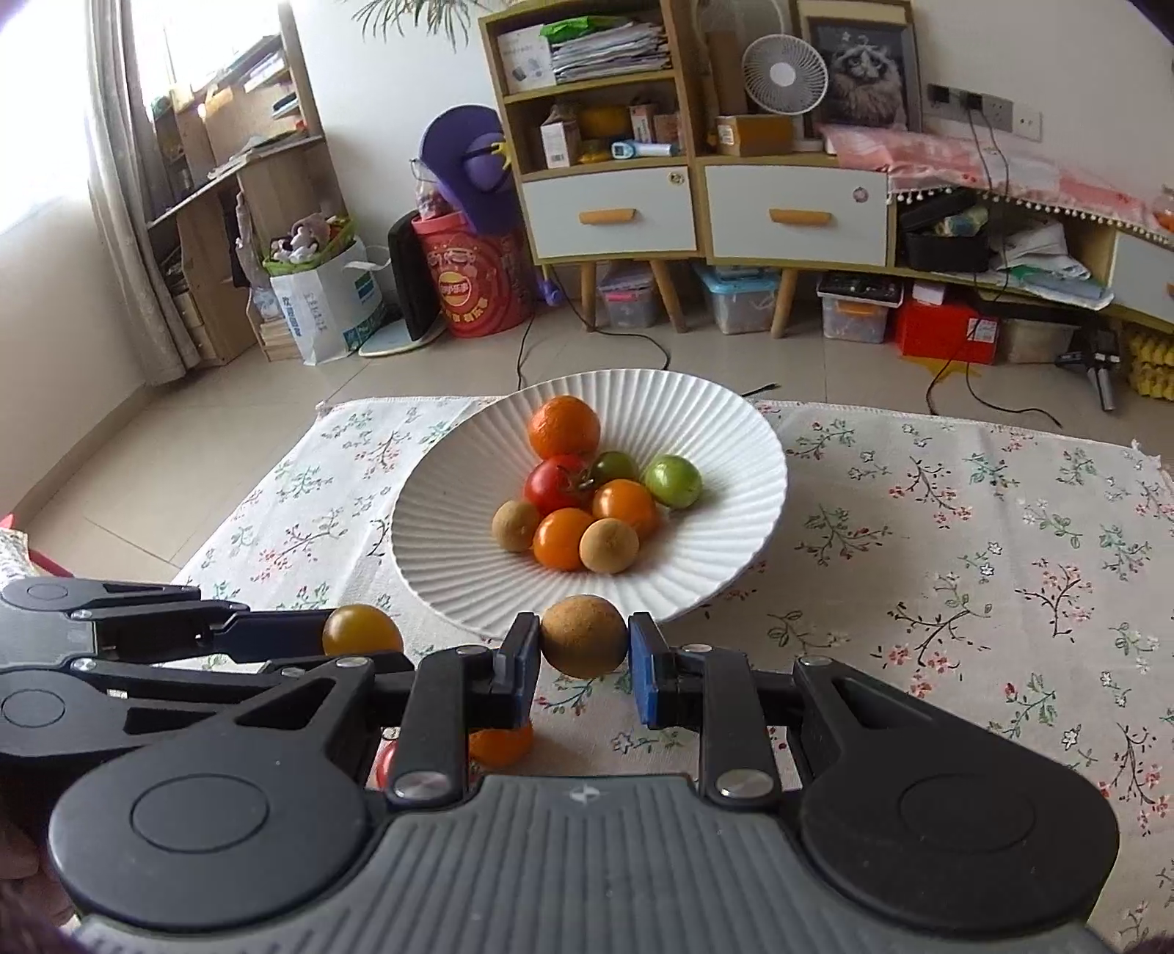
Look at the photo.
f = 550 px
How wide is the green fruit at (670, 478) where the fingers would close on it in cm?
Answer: 2.9 centimetres
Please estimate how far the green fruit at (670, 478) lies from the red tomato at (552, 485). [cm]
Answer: 6.0 centimetres
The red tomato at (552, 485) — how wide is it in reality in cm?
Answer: 3.3 centimetres
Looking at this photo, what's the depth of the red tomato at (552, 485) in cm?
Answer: 27.9 centimetres
